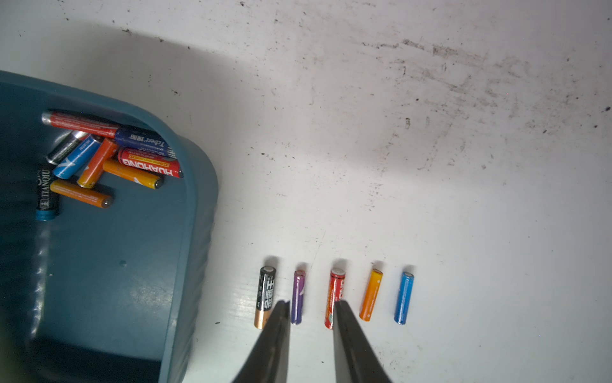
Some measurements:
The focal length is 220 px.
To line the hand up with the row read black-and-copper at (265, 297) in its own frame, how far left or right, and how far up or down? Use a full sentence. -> The sideways and vertical offset from the gripper's axis to the row read black-and-copper at (265, 297) is 4 cm to the left and 7 cm down.
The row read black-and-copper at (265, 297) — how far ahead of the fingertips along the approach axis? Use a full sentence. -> The gripper's remaining advance to be level with the row read black-and-copper at (265, 297) is 6 cm.
